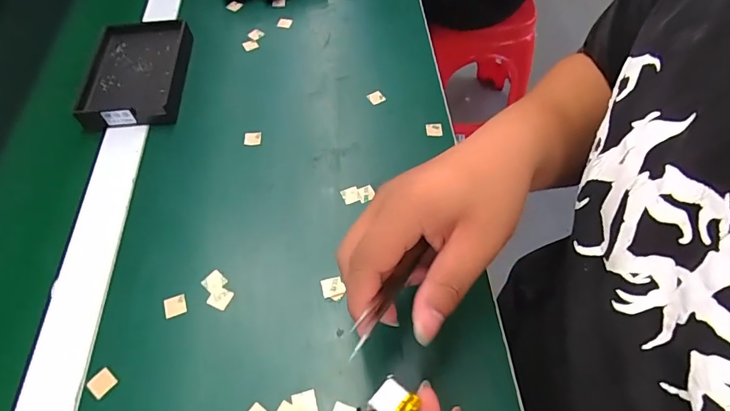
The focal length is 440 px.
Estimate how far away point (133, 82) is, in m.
0.455
